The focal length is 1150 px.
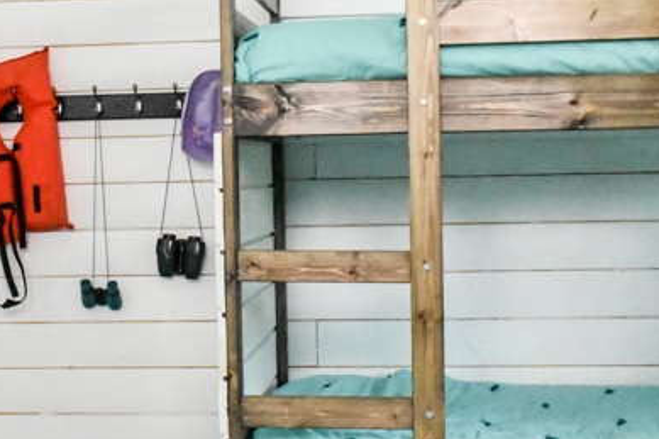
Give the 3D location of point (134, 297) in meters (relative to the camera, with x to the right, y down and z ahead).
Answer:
(-0.58, 0.23, 3.36)

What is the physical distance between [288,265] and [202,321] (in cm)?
96

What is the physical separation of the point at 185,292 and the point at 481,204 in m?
0.89

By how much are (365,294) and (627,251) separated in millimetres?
741

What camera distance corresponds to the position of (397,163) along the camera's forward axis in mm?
3312

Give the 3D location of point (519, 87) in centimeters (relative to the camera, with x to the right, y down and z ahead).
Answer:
(39, -27, 241)

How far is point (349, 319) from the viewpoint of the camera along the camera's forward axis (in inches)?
132

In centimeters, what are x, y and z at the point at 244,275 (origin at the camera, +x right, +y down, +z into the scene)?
(-18, 12, 247)

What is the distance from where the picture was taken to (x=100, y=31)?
3344 millimetres

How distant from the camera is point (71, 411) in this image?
11.1 feet

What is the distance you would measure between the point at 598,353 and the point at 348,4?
47.8 inches

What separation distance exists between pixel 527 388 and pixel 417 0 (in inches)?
48.2

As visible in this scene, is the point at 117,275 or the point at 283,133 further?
the point at 117,275

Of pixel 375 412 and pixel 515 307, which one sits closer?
pixel 375 412

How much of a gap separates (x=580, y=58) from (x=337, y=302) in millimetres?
1194

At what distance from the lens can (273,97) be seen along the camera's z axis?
2.43 meters

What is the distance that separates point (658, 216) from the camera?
331 centimetres

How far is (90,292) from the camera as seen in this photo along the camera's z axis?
3308 millimetres

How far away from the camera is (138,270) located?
3362 mm

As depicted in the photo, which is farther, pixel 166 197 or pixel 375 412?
pixel 166 197

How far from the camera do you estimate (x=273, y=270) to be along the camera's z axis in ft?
8.10
